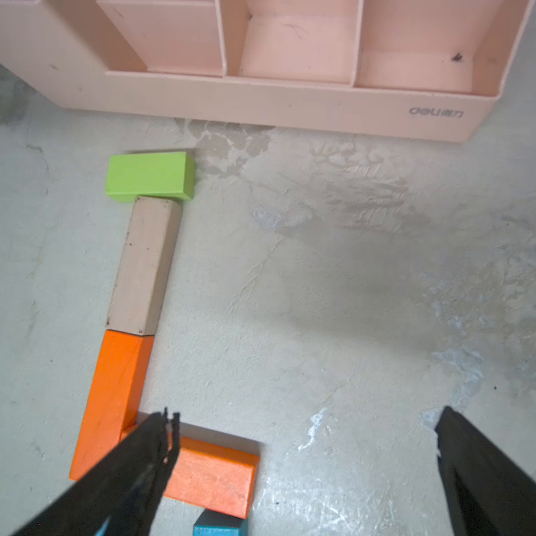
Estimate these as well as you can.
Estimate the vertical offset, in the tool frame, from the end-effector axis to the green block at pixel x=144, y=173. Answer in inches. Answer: Up by 1.8 in.
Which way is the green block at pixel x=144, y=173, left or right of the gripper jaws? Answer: Left.
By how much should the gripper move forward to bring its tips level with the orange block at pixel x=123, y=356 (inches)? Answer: About 3.6 in.
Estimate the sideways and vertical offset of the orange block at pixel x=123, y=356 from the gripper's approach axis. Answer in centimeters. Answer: Left by 12.3 cm; down by 5.3 cm.
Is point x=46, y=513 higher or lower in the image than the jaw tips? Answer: Lower.
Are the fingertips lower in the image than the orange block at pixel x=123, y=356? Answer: Yes.
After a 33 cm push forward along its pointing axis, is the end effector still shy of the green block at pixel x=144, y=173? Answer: No.
